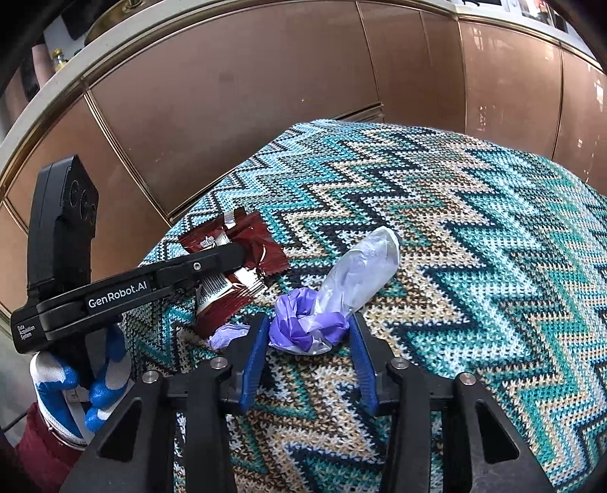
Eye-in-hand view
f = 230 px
Estimate the extra distance from the camera to the point at (307, 60) compared with the point at (240, 252).
Options: 102 millimeters | 58 millimeters | 179 millimeters
179 millimeters
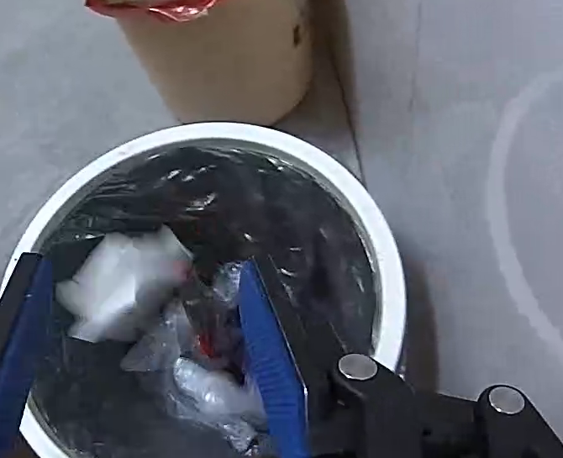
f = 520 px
Estimate the extra distance from the camera to the point at (27, 116) compared with the point at (503, 172).
Options: 302 millimeters | 523 millimeters
523 millimeters
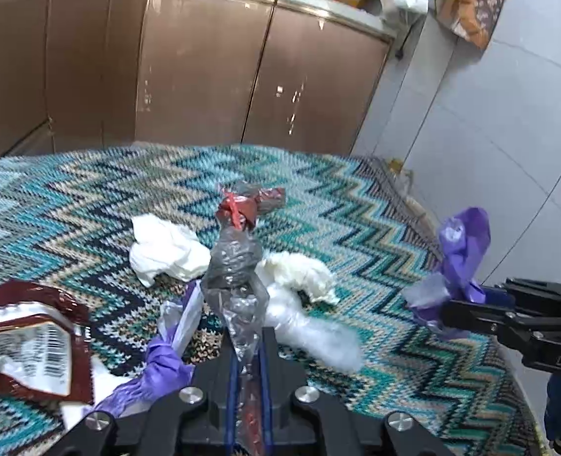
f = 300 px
Estimate the extra distance from the camera to the point at (159, 250) compared with the point at (211, 427).
Options: 103 millimeters | 152 millimeters
152 millimeters
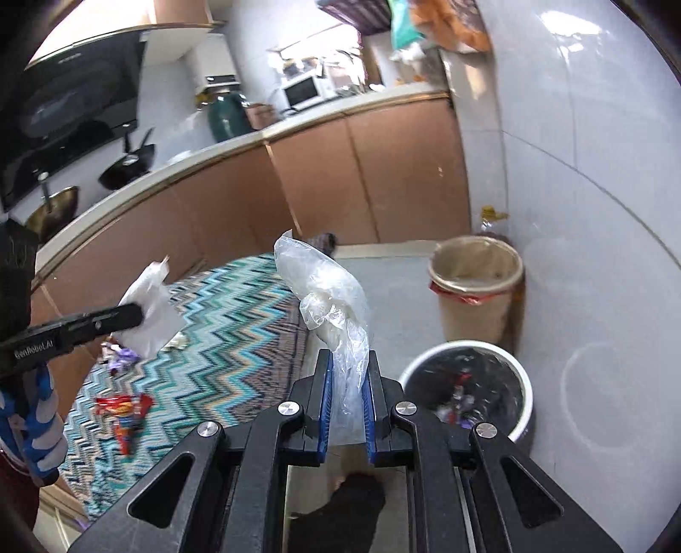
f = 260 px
Estimate the extra distance from the camera to the point at (174, 182) compared with the point at (210, 288).
Options: 508 millimeters | 233 millimeters
233 millimeters
